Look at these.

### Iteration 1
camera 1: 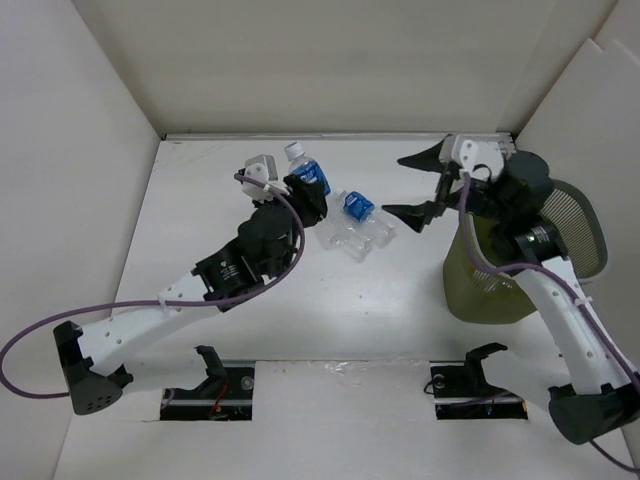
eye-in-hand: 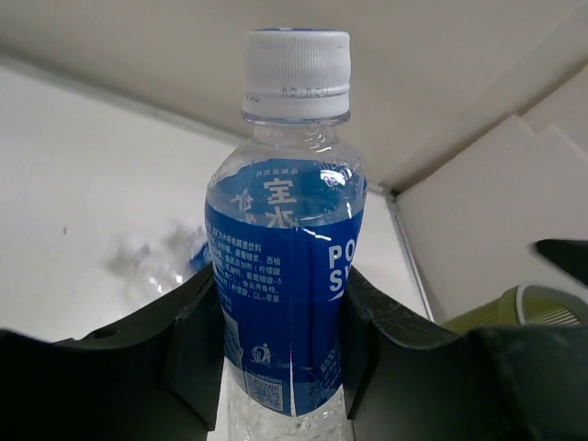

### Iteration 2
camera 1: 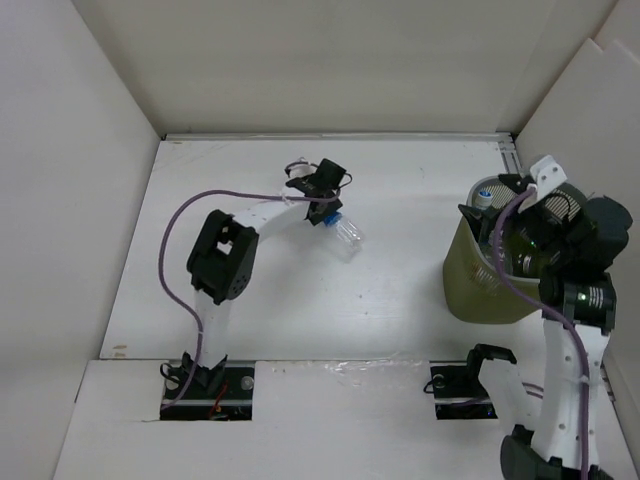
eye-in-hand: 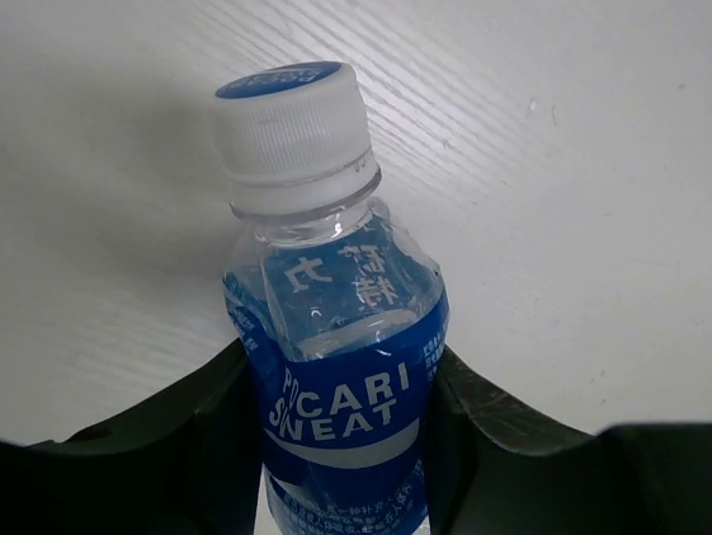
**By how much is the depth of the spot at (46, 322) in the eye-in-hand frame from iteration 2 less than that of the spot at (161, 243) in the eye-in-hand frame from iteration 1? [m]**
0.355 m.

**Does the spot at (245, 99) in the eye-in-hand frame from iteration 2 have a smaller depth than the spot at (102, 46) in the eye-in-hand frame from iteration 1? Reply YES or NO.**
YES.

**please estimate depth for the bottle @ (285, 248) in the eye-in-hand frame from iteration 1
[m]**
Roughly 0.090 m.

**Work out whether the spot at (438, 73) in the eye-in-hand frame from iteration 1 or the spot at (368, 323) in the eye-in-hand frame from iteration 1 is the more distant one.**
The spot at (438, 73) in the eye-in-hand frame from iteration 1.

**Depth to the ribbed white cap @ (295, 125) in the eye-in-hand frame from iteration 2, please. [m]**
Roughly 0.092 m.

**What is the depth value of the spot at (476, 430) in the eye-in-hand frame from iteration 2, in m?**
Roughly 0.073 m.

